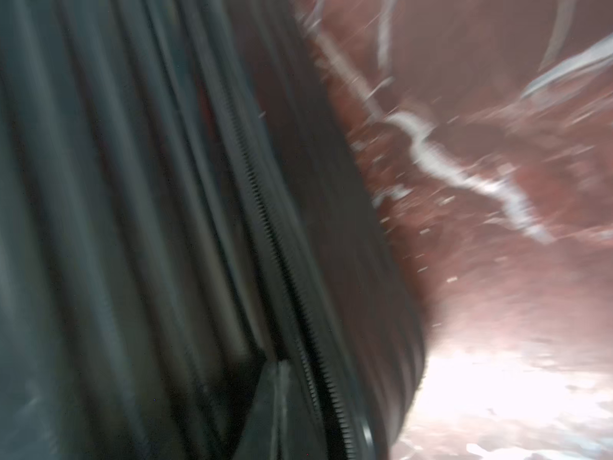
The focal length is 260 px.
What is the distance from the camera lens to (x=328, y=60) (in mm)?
216

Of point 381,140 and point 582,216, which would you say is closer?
point 582,216

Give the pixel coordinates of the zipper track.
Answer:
[284,270]

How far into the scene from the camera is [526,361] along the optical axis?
167 mm

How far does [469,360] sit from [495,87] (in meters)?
0.16

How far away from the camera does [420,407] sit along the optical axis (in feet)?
0.69

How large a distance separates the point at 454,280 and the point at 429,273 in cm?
1.5

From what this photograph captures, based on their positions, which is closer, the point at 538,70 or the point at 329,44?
the point at 538,70

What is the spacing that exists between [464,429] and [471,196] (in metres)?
0.15

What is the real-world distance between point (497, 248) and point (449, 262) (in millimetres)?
27

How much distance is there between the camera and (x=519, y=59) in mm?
150

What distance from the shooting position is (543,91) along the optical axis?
0.481 ft

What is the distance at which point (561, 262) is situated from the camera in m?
0.15

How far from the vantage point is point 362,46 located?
19.8 centimetres

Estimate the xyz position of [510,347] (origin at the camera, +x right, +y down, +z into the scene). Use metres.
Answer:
(0.120, 0.065, 0.171)

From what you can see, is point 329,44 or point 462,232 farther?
point 329,44

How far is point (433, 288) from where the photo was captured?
0.629 ft

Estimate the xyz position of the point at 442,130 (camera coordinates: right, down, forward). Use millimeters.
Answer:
(85, -59, 175)
